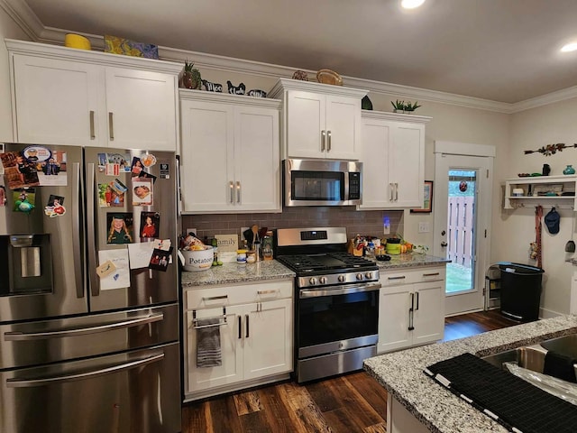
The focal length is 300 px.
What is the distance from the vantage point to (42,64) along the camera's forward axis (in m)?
1.89

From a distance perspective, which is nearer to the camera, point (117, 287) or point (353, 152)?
point (117, 287)

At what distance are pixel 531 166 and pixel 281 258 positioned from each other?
3588mm

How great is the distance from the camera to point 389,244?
3277mm

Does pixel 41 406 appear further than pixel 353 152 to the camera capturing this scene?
No

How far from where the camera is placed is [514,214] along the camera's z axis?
4.11 m

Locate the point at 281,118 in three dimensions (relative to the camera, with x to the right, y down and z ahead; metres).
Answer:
(-0.06, -0.86, 2.65)

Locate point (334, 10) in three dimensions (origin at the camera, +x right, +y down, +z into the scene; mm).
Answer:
(306, -1386, 2035)

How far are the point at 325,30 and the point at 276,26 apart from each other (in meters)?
0.37

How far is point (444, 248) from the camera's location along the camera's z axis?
385cm

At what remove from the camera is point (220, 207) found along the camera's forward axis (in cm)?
253

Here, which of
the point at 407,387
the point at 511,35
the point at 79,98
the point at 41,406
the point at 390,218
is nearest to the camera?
the point at 407,387

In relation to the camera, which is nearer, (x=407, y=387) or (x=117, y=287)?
(x=407, y=387)

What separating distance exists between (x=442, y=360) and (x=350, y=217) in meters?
2.27

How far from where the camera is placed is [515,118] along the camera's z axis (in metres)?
4.13

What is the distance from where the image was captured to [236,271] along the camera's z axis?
245cm

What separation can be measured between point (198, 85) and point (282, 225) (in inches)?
57.2

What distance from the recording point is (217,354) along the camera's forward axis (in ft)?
7.16

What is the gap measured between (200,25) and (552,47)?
9.45 feet

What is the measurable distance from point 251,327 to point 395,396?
154 cm

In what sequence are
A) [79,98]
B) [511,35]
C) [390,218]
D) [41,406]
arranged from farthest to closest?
[390,218], [511,35], [79,98], [41,406]

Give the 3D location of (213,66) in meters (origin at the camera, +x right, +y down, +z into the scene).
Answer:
(-0.69, -1.38, 2.77)

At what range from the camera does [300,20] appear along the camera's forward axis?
2154 millimetres
